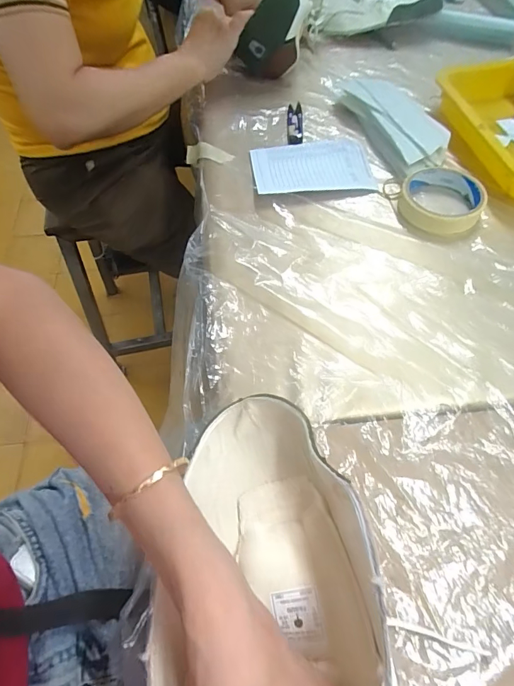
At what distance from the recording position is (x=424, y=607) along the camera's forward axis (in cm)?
27.4

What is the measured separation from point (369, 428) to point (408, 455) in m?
0.036

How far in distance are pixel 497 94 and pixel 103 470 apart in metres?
0.673

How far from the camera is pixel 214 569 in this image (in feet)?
0.667

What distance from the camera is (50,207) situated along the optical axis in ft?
2.422

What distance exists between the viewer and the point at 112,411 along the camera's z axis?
0.233 m

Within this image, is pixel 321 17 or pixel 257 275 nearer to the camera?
pixel 257 275

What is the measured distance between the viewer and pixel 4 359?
9.42 inches

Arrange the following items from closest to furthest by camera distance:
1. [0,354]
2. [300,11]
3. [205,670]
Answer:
[205,670] → [0,354] → [300,11]

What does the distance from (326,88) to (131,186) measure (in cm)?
34.7

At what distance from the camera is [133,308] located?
53.22 inches

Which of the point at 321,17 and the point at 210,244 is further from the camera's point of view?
the point at 321,17

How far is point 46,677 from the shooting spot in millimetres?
306

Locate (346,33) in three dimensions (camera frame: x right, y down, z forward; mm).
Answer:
(144, -498, 662)

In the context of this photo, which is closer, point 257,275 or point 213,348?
point 213,348

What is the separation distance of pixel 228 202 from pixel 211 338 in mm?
193

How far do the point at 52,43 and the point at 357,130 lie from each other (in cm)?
37.0

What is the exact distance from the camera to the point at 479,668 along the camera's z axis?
0.255 metres

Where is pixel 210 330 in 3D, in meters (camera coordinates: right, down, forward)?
(-0.044, -0.011, 0.384)

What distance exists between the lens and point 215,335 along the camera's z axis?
384mm

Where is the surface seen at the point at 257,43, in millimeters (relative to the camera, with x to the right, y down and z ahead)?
(1, -410, 564)

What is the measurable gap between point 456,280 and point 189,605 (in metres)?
0.368

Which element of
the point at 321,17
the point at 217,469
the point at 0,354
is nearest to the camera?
the point at 0,354
